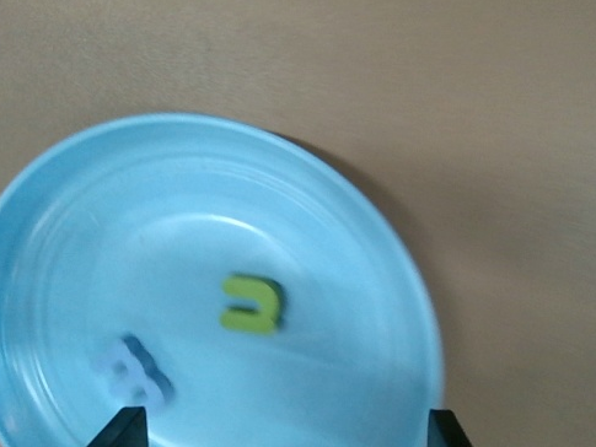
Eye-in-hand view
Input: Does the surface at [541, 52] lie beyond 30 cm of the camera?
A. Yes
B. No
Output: B. No
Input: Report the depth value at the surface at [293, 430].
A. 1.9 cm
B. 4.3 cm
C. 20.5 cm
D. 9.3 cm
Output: C. 20.5 cm
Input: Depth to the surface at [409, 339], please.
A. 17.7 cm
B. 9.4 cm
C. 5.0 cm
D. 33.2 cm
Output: A. 17.7 cm
